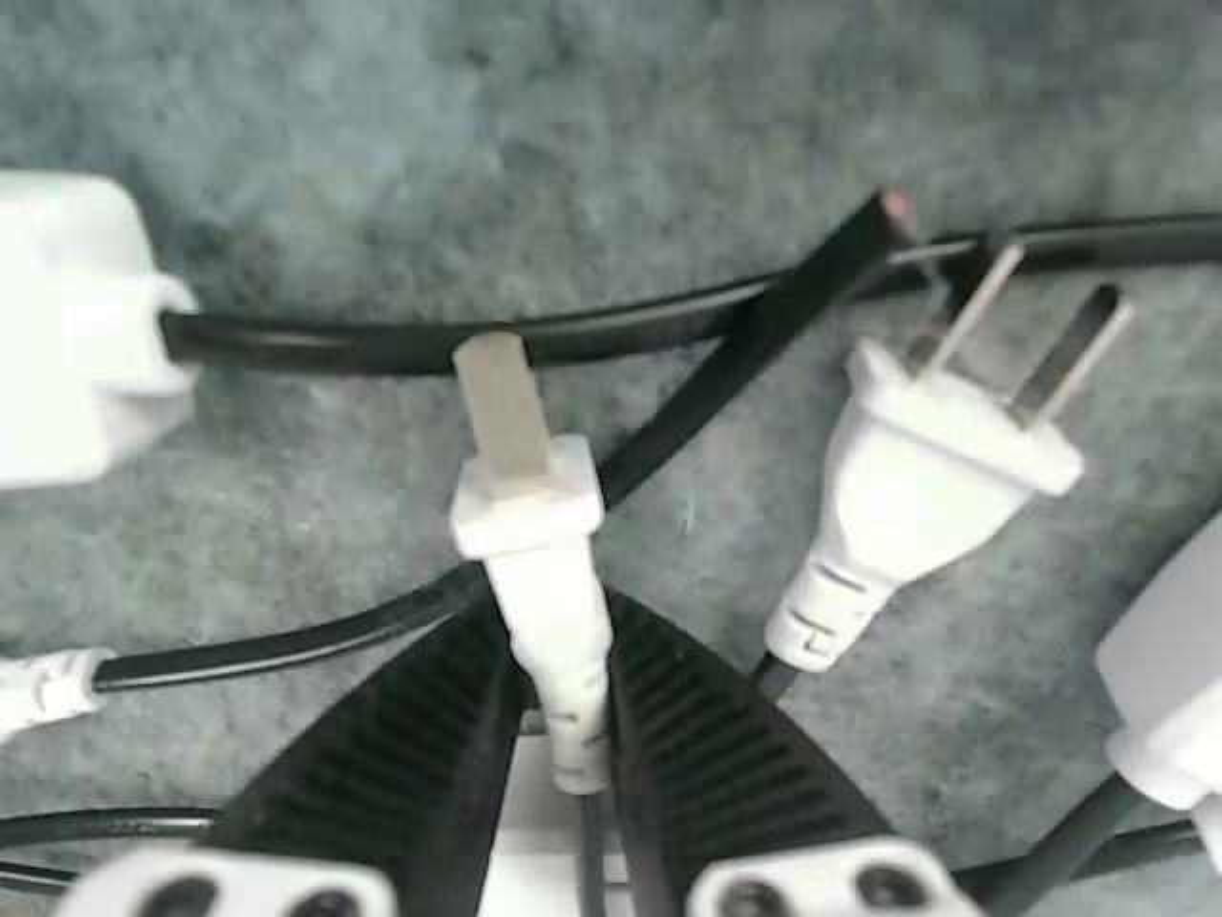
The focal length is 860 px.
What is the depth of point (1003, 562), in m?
0.12
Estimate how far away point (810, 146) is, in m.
0.09
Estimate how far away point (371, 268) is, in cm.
9.9
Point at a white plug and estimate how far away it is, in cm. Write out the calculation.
Position in the image: (90, 386)
Edge pixels: (98, 178), (98, 476)
Apparent size = 476 − 178 = 298 px
Actual size ≈ 3.1 cm
Depth = focal length × actual size / apparent size = 860 × 3.1 / 298 = 8.9 cm
